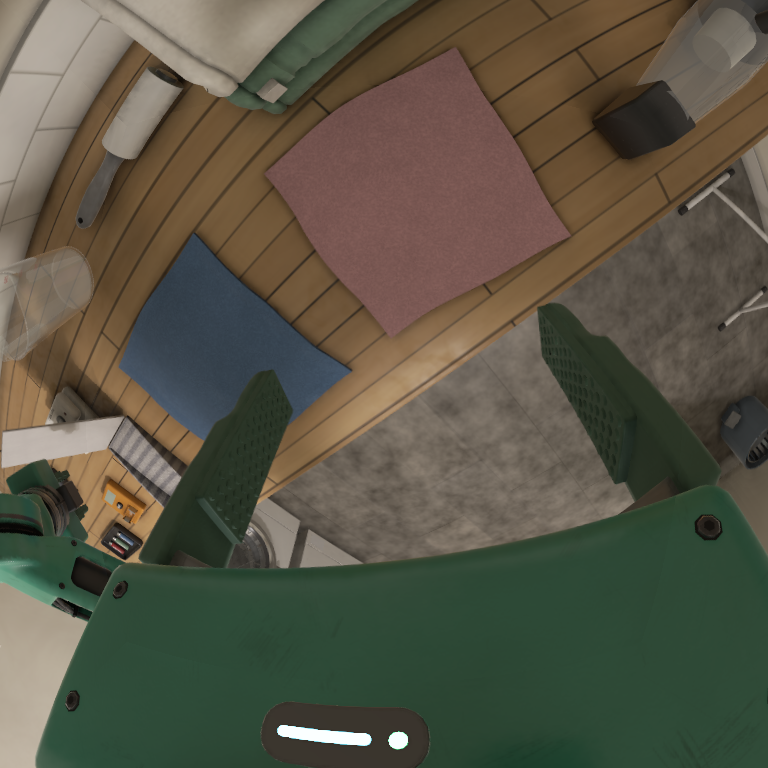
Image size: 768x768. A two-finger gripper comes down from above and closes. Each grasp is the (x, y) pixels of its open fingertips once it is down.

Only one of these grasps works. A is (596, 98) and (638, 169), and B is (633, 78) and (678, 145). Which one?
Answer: B

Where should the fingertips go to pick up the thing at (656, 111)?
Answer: [[620, 90], [669, 151]]

